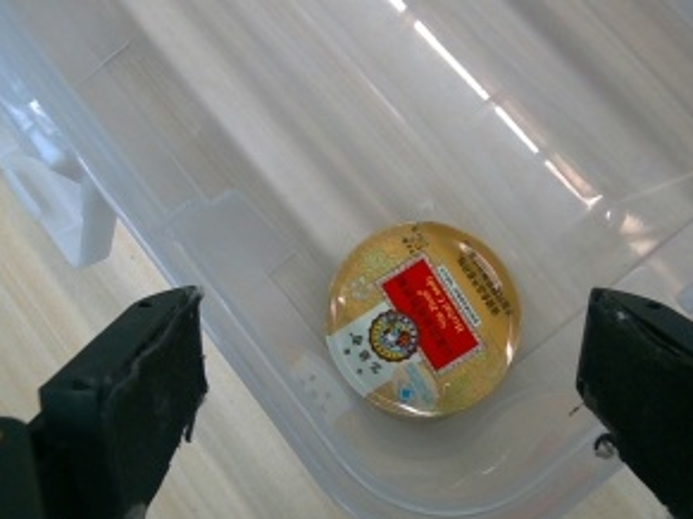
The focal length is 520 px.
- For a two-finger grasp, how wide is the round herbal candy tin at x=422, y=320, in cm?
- Close to 6.5 centimeters.
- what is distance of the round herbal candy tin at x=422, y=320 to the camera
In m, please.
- About 0.179 meters from the camera.
